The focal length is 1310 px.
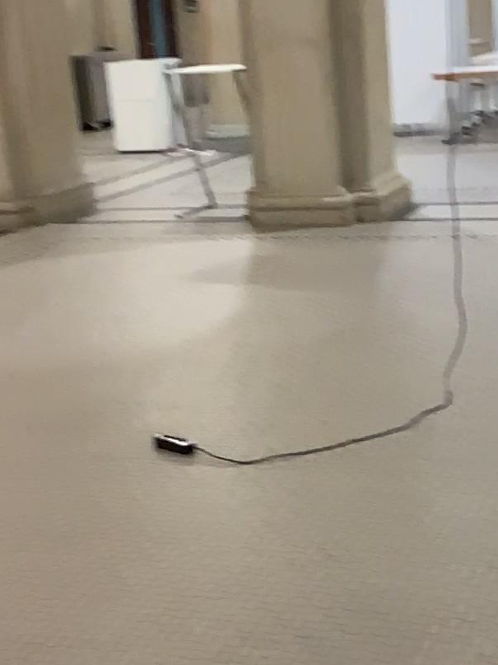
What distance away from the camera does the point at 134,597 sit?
3585mm

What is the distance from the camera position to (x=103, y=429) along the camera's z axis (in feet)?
16.3

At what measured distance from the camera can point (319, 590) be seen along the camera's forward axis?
11.5 feet

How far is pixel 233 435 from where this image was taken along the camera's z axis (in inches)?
189
